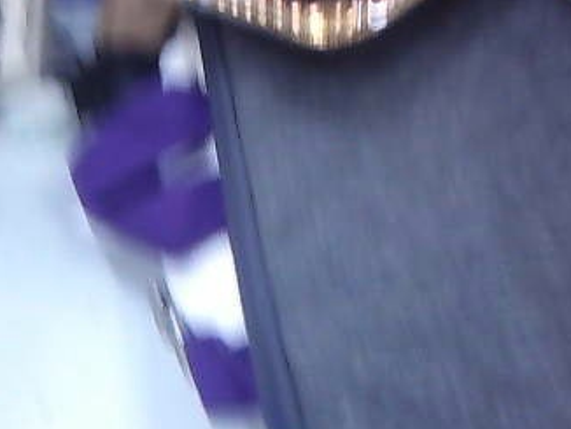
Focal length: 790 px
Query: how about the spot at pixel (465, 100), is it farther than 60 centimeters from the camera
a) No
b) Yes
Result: a
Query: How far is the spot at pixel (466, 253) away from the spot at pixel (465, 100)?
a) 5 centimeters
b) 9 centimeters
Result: b
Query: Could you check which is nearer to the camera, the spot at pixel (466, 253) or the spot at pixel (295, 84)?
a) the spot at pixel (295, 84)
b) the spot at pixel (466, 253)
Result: b
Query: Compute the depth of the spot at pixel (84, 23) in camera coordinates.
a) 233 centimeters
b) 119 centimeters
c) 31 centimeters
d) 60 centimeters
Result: d
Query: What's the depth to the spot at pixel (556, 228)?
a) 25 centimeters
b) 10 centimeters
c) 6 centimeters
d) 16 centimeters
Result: a
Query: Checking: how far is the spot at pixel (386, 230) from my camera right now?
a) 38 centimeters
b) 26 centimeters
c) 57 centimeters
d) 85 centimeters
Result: b
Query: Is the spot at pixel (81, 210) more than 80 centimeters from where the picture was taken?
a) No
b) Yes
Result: a
